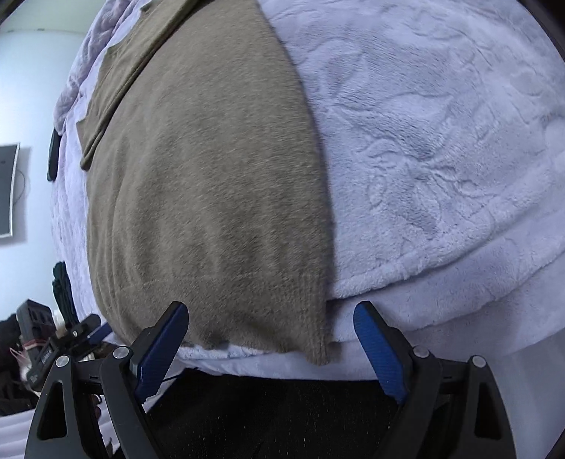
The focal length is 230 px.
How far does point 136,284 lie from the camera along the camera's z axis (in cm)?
15.2

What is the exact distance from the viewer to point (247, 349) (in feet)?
0.45

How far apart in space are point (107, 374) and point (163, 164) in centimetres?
12.7

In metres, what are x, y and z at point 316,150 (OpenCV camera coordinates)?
(0.015, -0.035, 0.099)

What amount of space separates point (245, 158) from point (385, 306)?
99 mm

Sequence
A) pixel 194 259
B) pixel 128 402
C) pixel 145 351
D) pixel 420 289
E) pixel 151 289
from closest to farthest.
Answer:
pixel 128 402
pixel 145 351
pixel 420 289
pixel 194 259
pixel 151 289

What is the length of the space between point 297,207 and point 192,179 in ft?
0.21

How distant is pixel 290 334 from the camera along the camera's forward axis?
11.2 cm

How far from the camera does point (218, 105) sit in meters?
0.13

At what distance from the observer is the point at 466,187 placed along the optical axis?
0.07 metres

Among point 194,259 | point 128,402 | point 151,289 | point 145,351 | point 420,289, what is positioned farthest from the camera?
point 151,289

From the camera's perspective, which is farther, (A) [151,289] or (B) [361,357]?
(A) [151,289]

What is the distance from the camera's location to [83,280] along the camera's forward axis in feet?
1.19

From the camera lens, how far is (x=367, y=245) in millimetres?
97

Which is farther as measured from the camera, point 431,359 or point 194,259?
point 194,259

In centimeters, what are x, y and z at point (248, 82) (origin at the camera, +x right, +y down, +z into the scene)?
(-1.9, -8.7, 11.6)

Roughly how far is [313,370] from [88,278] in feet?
1.51

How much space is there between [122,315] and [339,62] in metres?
0.26

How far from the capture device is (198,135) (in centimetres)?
12.5

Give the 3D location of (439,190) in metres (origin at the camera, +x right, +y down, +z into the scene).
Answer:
(0.065, -0.017, 0.078)

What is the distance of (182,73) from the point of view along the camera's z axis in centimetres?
15.1

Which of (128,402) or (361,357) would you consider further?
(361,357)

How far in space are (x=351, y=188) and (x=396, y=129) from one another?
3.4 cm
